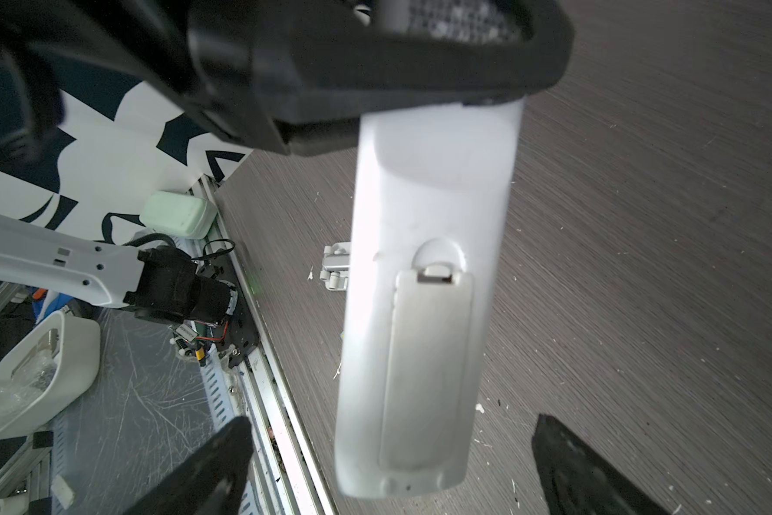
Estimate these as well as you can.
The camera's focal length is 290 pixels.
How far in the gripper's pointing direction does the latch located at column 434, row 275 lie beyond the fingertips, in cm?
1.4 centimeters
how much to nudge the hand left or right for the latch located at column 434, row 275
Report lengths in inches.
right: 0.5 inches
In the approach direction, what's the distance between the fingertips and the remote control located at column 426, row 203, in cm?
2.0 centimeters
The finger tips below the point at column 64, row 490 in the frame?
no
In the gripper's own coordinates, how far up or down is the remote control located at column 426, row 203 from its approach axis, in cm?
up: 6.4 centimeters
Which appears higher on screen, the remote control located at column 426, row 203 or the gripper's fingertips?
the remote control located at column 426, row 203
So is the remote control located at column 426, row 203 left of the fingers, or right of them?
right
